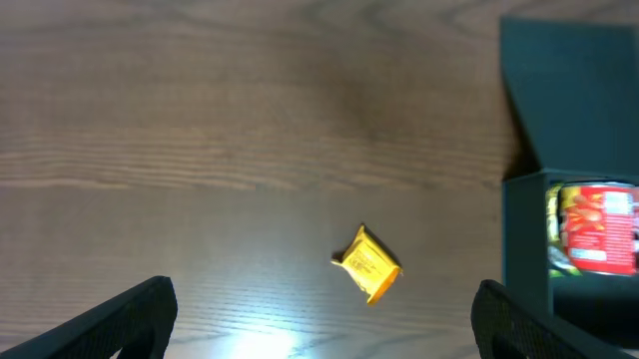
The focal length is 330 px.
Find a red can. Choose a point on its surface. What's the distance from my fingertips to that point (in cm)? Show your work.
Where the fingertips would meet: at (318, 294), depth ≈ 9.5 cm
Red can: at (597, 213), depth ≈ 35.9 cm
Forward = object depth - fingertip depth = 35.9 - 9.5 = 26.4 cm
Right of the fingertips ≈ 31.0 cm
Down from the fingertips ≈ 0.5 cm
Total distance = sqrt(forward^2 + right^2 + down^2) = sqrt(26.4^2 + 31.0^2 + 0.5^2) = 40.7 cm
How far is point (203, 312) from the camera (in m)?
0.402
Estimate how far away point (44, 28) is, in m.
0.445
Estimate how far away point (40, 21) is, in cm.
44.6
